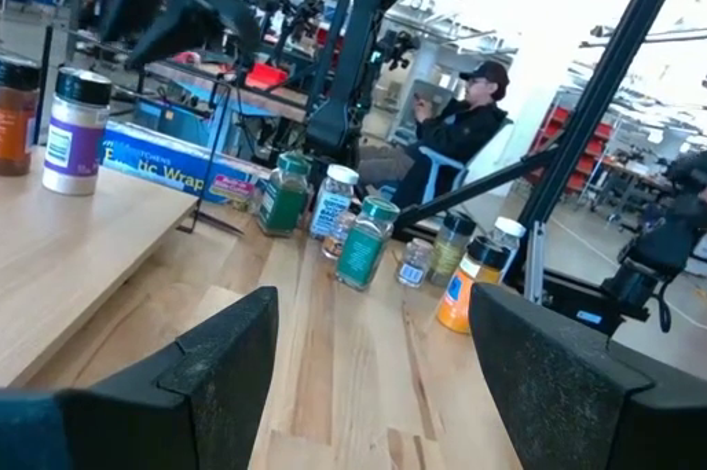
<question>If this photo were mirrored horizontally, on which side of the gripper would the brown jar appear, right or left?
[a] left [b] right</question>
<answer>[b] right</answer>
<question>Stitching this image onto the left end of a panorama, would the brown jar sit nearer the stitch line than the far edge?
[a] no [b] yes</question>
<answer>[a] no</answer>
